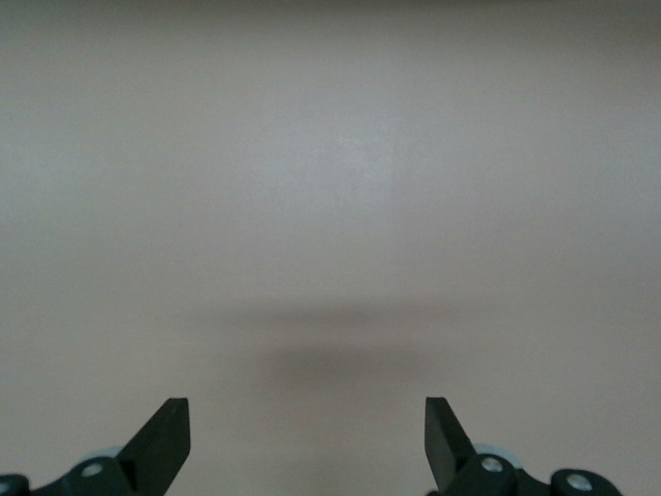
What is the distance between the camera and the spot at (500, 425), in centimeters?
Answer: I'd say 61.1 cm.
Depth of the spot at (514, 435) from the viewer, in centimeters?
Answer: 61.2 cm, roughly.
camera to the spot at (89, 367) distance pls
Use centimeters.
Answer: About 62.1 cm.
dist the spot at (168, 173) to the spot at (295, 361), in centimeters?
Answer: Roughly 34.0 cm.
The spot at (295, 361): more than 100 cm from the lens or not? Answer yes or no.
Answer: No.
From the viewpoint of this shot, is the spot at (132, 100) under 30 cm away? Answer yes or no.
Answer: No.
